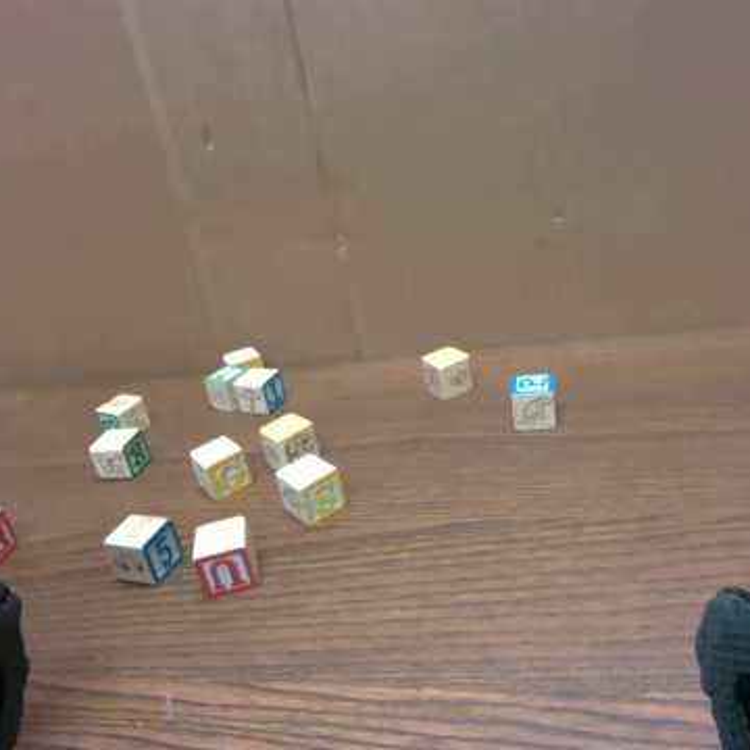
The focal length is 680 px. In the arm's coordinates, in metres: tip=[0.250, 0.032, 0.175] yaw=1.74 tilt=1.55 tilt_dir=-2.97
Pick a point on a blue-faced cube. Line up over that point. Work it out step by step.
Blue-faced cube: pixel (534, 386)
Where the gripper would land: below the image
Offset right in the image ≈ 0.082 m
Offset up in the image ≈ 0.360 m
Image right, in the arm's axes = (cos(yaw), sin(yaw)) = (cos(1.74), sin(1.74)) = (-0.168, 0.986)
Image up, in the arm's axes = (-sin(yaw), cos(yaw)) = (-0.986, -0.168)
Move = offset right × image right + offset up × image up = 0.082 × (-0.168, 0.986) + 0.360 × (-0.986, -0.168) = (-0.369, 0.020) m
Goal = tip + move = (0.250, 0.032) + (-0.369, 0.020) = (-0.119, 0.052) m
Distance to move = √((-0.369)² + 0.020²) = 0.370 m
Lined up already (within 0.02 m)? 0.370 ≥ 0.02, so no
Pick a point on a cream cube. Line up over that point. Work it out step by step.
Cream cube: pixel (311, 488)
Where the gripper would land: below the image
Offset right in the image ≈ -0.073 m
Offset up in the image ≈ 0.279 m
Image right, in the arm's axes = (cos(yaw), sin(yaw)) = (cos(1.74), sin(1.74)) = (-0.168, 0.986)
Image up, in the arm's axes = (-sin(yaw), cos(yaw)) = (-0.986, -0.168)
Move = offset right × image right + offset up × image up = -0.073 × (-0.168, 0.986) + 0.279 × (-0.986, -0.168) = (-0.263, -0.119) m
Goal = tip + move = (0.250, 0.032) + (-0.263, -0.119) = (-0.013, -0.087) m
Distance to move = √((-0.263)² + (-0.119)²) = 0.289 m
Lined up already (within 0.02 m)? 0.289 ≥ 0.02, so no
